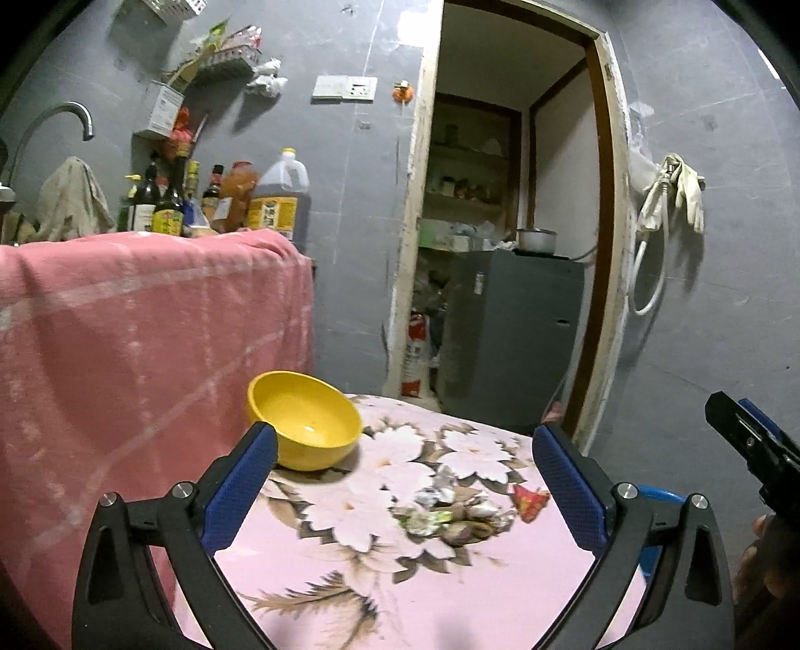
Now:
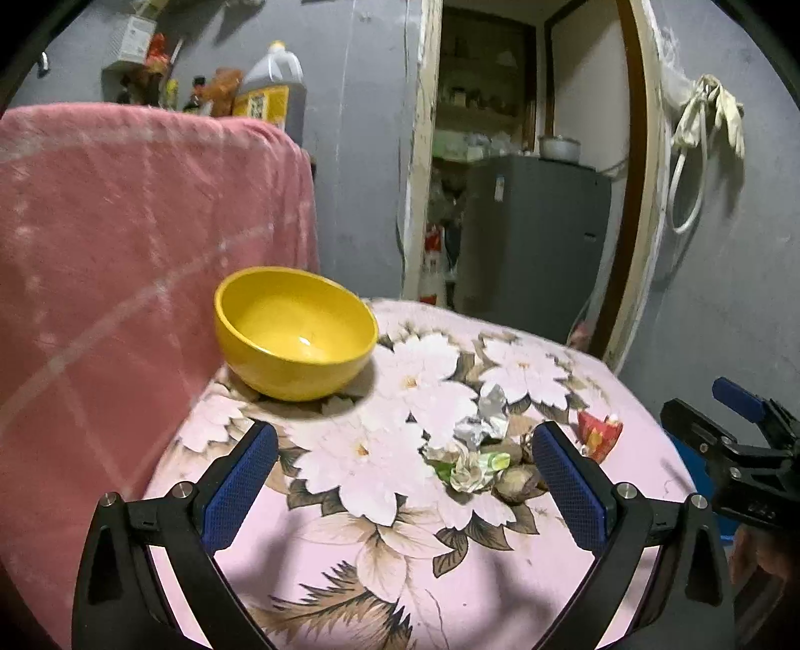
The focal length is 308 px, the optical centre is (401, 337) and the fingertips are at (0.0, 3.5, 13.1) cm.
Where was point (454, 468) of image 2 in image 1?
[410, 519]
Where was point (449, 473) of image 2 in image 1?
[406, 522]
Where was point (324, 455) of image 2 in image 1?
[322, 508]
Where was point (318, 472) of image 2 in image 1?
[318, 518]
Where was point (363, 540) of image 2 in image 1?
[348, 559]
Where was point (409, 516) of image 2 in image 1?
[379, 547]
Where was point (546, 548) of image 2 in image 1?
[477, 576]
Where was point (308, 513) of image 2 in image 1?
[312, 541]
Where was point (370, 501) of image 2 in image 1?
[353, 537]
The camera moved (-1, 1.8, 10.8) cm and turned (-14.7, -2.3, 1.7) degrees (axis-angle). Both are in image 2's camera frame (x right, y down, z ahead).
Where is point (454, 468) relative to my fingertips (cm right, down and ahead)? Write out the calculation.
Match in image 1: (410, 519)
Lens distortion: too large to triangulate
Depth by eye ≈ 18.7 cm
Right of the camera ≈ 3.5 cm
Down from the camera ≈ 8.6 cm
From the fingertips = (right, down, depth) - fingertips = (3.5, 8.6, 18.7) - (0.0, 3.5, 13.1) = (3.5, 5.1, 5.6) cm
Between the fingers? no
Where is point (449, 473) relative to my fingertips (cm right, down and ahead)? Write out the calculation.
Match in image 1: (406, 522)
Lens distortion: too large to triangulate
Depth by eye ≈ 19.6 cm
Right of the camera ≈ 3.3 cm
Down from the camera ≈ 9.4 cm
From the fingertips = (right, down, depth) - fingertips = (3.3, 9.4, 19.6) - (0.0, 3.5, 13.1) = (3.3, 5.9, 6.5) cm
Between the fingers? no
